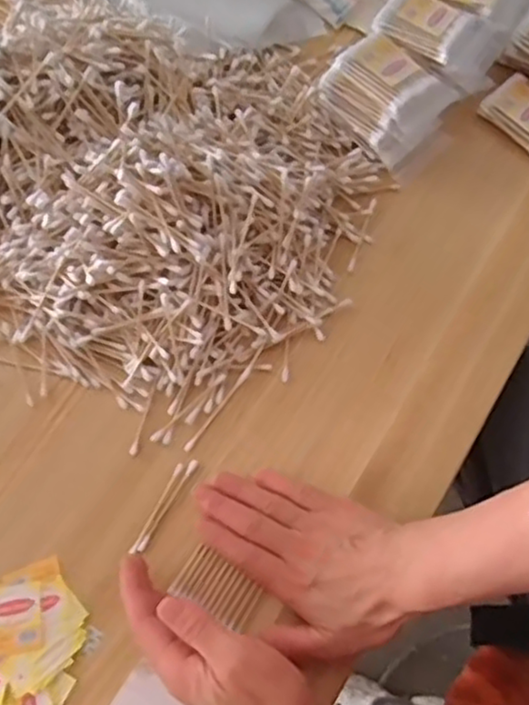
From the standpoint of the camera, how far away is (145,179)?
49.2cm

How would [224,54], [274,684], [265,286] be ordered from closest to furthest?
1. [274,684]
2. [265,286]
3. [224,54]

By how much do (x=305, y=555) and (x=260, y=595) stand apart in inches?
1.93

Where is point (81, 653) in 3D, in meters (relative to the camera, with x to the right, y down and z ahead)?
(-0.116, 0.191, 0.445)

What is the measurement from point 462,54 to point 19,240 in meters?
0.368

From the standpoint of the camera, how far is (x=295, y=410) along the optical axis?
19.72 inches

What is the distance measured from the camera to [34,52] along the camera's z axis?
528 mm

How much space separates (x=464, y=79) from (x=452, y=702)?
0.474 meters

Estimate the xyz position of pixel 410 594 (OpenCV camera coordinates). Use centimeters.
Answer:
(8.3, 13.8, 38.8)

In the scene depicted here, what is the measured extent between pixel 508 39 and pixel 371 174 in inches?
5.99

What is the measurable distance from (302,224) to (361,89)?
117 millimetres

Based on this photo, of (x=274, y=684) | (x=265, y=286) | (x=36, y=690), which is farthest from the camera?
(x=265, y=286)

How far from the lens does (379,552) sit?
0.409 meters

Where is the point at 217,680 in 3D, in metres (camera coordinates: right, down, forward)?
(-0.024, 0.174, 0.367)

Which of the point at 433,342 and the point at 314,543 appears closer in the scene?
the point at 314,543

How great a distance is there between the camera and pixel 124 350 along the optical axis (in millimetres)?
511

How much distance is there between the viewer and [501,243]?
0.539 m

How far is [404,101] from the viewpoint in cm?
51.6

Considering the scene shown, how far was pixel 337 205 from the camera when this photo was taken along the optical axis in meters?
0.548

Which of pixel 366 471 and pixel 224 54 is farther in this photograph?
pixel 224 54

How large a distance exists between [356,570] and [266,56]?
44.1 cm

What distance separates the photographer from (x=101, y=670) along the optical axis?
44.3cm

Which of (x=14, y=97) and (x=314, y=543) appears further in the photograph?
(x=14, y=97)
